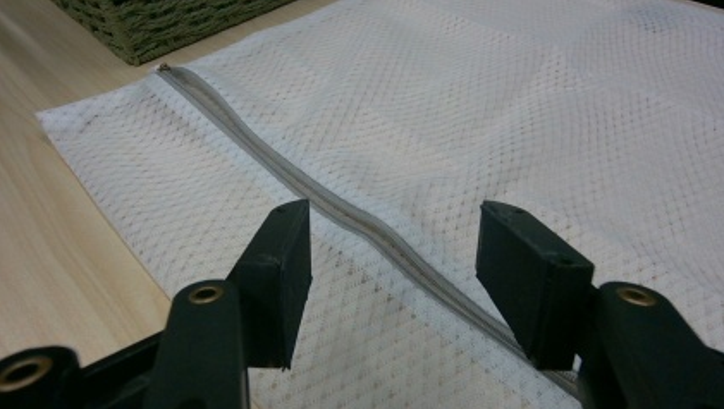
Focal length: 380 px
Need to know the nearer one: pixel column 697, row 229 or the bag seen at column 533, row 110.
Pixel column 697, row 229.
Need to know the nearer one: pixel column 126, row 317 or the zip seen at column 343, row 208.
Pixel column 126, row 317.
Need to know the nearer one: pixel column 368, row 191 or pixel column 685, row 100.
Pixel column 368, row 191.
